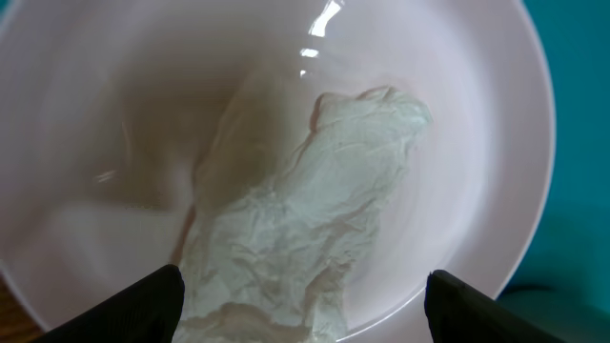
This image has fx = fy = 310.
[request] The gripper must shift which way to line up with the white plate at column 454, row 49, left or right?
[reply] right
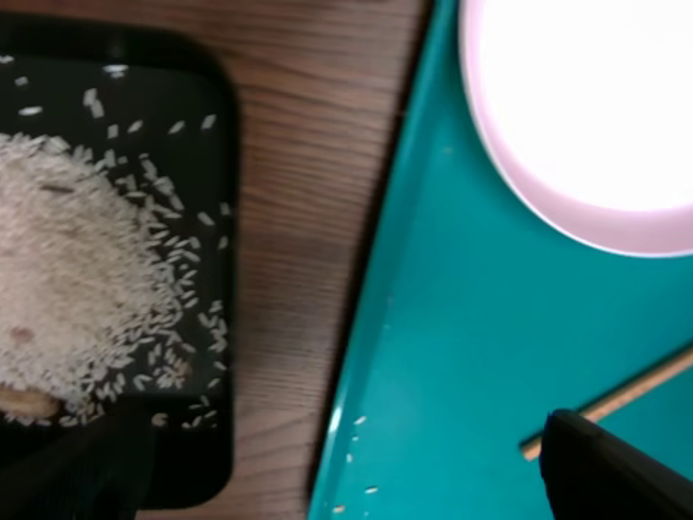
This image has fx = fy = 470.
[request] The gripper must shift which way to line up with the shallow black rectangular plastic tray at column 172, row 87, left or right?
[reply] left
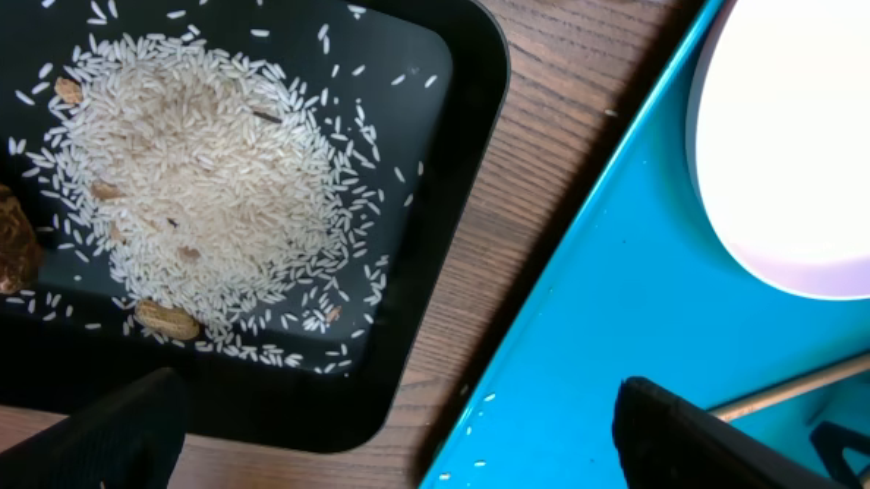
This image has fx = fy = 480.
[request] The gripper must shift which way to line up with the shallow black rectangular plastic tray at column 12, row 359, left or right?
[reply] left
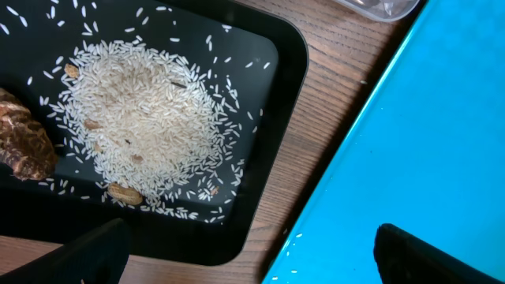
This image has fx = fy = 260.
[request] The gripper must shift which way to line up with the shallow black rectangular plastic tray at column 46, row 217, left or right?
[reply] left
